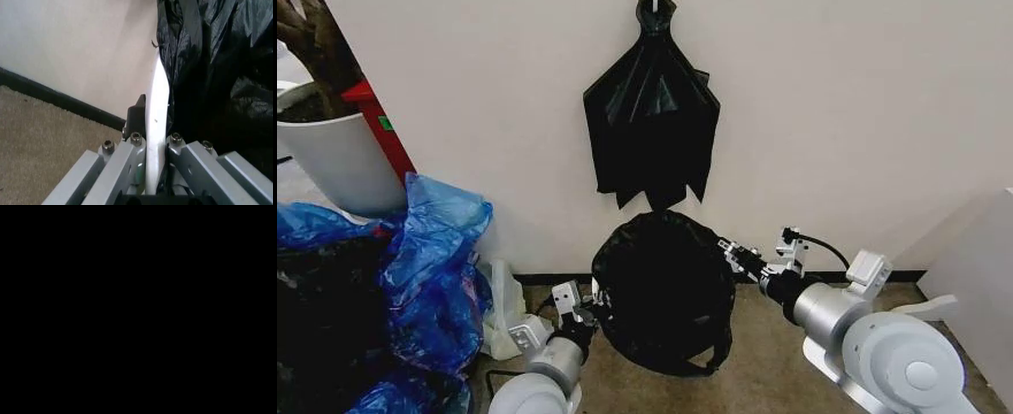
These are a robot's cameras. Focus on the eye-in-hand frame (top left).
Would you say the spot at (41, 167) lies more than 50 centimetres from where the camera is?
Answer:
no
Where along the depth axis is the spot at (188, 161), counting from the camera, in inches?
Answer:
2.9 inches
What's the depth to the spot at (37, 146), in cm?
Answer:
38.7 centimetres
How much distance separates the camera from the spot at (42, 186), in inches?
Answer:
13.9 inches
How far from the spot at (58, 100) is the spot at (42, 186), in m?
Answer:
0.197 metres
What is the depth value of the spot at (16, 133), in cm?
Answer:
37.2 centimetres
